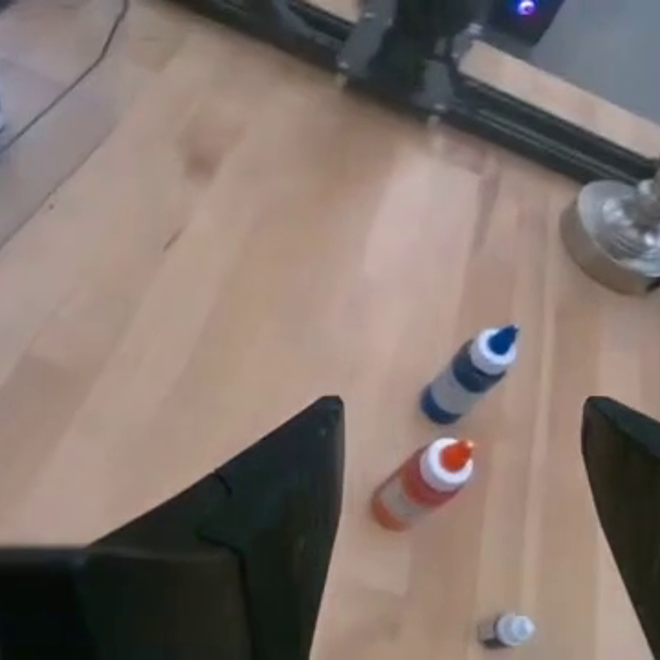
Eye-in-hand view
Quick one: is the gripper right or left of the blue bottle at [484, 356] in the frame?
left
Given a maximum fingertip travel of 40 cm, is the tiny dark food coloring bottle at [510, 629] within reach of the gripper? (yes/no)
yes
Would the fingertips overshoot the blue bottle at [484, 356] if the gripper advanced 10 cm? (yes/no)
no
